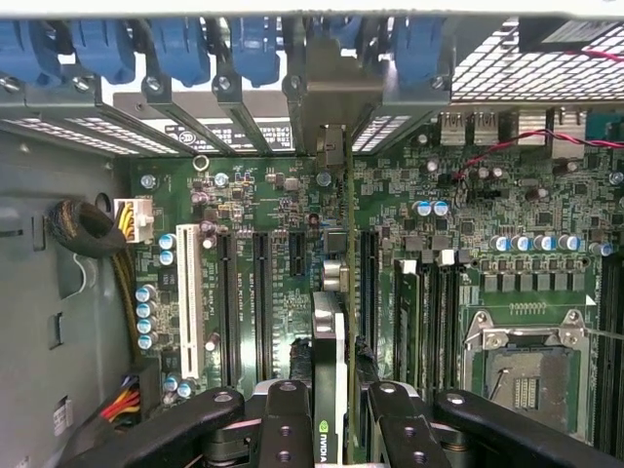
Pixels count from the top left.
From the viewpoint of this photo, the spot at pixel <63, 50> is 105 millimetres away.
Checking the spot at pixel <309, 227> against the spot at pixel <449, 75>, the farther from the camera turns out to be the spot at pixel <309, 227>.
Depth comparison of the spot at pixel <337, 352> and the spot at pixel <388, 273>: the farther is the spot at pixel <388, 273>.
Looking through the camera, the spot at pixel <382, 253> is about 223 millimetres away.
